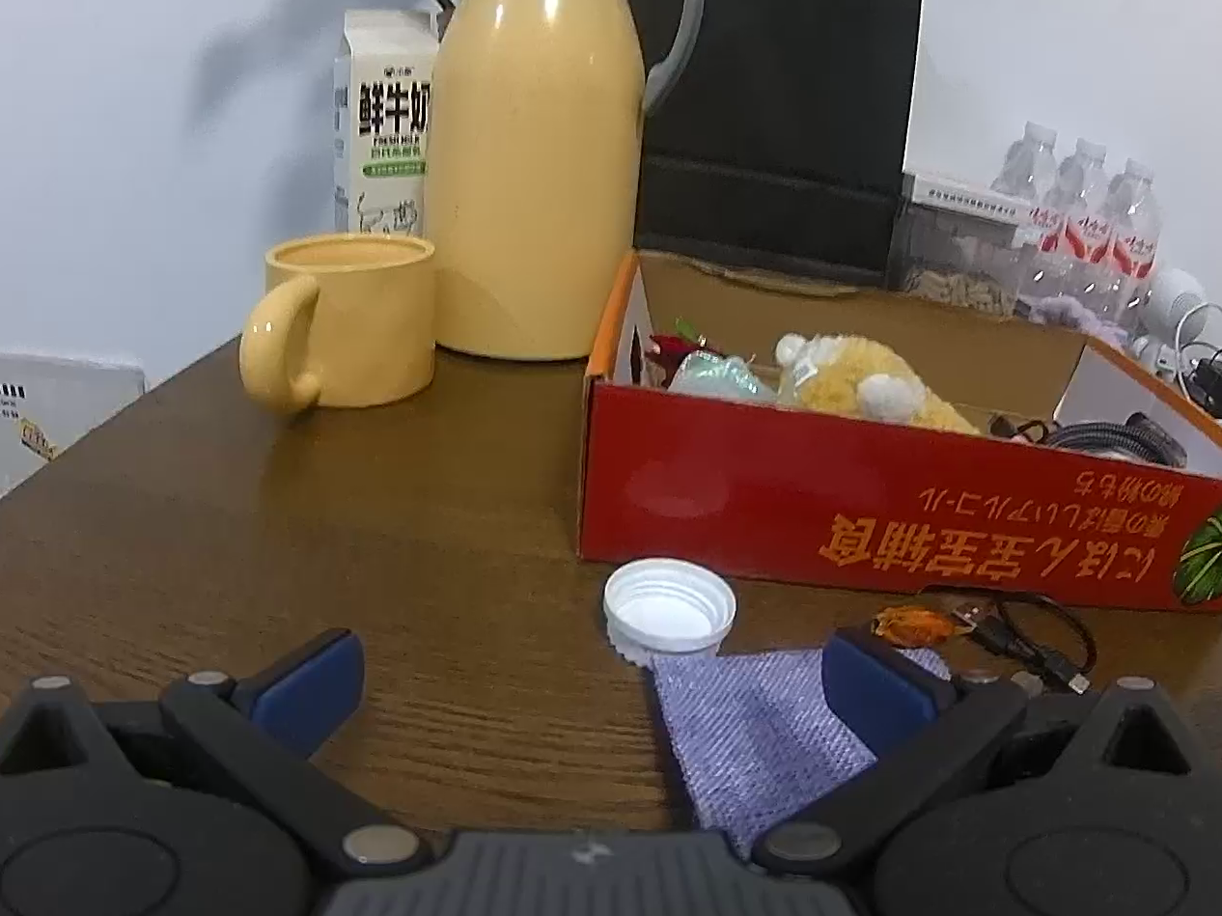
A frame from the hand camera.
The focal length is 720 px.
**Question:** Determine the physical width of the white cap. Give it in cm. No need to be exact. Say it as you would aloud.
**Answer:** Four centimetres.

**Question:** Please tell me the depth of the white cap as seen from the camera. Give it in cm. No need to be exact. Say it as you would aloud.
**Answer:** Twenty-one centimetres.

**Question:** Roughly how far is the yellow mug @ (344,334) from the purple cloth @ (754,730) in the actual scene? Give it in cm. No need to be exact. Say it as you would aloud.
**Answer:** Twenty-seven centimetres.

